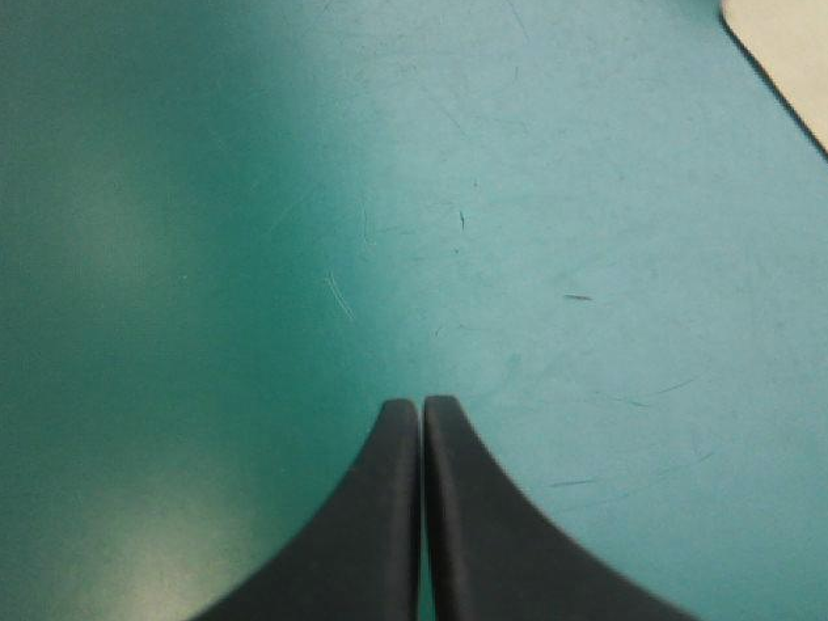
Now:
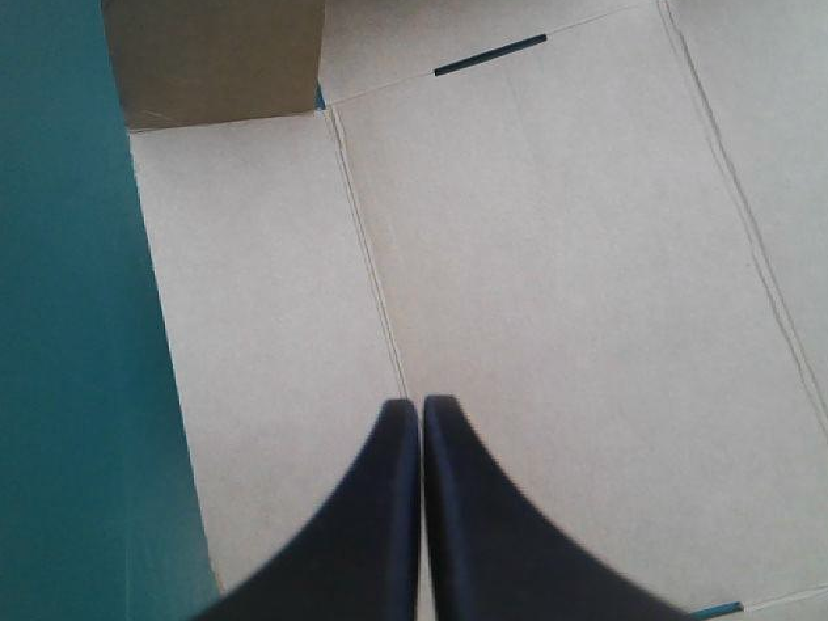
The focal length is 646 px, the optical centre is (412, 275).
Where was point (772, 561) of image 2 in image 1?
[777, 236]
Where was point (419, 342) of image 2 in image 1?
[378, 11]
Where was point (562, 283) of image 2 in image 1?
out of view
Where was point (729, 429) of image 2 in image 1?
[726, 102]
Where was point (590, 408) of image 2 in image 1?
[569, 79]
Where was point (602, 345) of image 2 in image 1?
[586, 20]
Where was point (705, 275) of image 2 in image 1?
out of view
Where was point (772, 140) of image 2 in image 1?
out of view
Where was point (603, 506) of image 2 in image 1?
[578, 176]
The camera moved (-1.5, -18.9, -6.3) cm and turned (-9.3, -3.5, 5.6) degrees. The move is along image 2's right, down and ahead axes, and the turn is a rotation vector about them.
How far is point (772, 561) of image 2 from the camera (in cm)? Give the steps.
In image 1: (777, 236)
Lens distortion: small
Corrected for the turn = (777, 236) rotated by (9.3, 3.5, -5.6) degrees = (831, 85)
Shift in y = 85 - 561 = -476 px
Pixels from centre = 85 - 275 = -190 px
Depth = (focal length · move down - pixels from centre · move ahead) / shift = (646 · (-18.9) - (-190) · (-6.3)) / (-476) = (-12209.4 - 1197) / (-476) = -13406.4 / (-476) = 28.2 cm
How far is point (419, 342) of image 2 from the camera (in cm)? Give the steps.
In image 1: (378, 11)
Lens distortion: small
Corrected for the turn = (378, 11) rotated by (9.3, 3.5, -5.6) degrees = (383, -117)
Shift in y = -117 - 342 = -459 px
Pixels from centre = -117 - 275 = -392 px
Depth = (focal length · move down - pixels from centre · move ahead) / shift = (646 · (-18.9) - (-392) · (-6.3)) / (-459) = (-12209.4 - 2469.6) / (-459) = -14679 / (-459) = 32.0 cm
